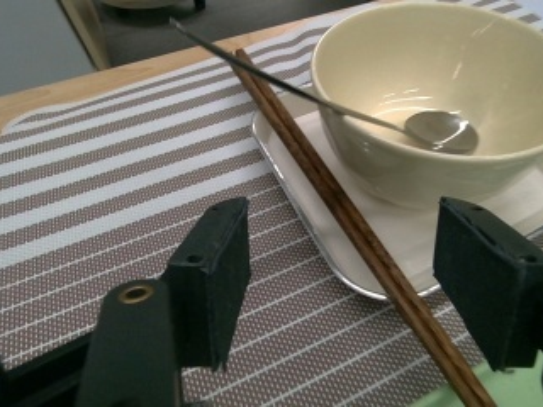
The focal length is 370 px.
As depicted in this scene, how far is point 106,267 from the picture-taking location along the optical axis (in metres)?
0.194

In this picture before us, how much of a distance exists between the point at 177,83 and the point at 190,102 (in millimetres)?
30

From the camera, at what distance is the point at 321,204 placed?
20.3 centimetres

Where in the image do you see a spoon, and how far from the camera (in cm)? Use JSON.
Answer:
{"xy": [440, 129], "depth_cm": 20.6}

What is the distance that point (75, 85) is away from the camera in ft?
1.077

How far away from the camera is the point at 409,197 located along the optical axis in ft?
0.541

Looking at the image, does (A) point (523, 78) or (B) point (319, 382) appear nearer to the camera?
(B) point (319, 382)

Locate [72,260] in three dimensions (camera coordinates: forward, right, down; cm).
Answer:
(19.9, -10.2, 2.9)

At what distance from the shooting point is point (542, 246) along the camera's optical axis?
0.174 m

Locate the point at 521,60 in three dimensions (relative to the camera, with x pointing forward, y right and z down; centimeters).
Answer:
(17.8, 12.9, -7.4)

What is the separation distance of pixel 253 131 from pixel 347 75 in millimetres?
62

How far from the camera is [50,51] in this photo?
114.7 centimetres

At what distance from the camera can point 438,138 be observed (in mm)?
203

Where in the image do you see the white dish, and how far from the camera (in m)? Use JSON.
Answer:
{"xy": [538, 192], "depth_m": 0.191}

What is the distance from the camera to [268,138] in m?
0.236

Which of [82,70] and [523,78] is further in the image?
[82,70]

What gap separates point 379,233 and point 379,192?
2.4cm

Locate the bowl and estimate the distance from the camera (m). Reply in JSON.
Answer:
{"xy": [453, 77], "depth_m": 0.207}

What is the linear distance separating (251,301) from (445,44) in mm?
176

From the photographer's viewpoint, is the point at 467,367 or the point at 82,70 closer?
the point at 467,367
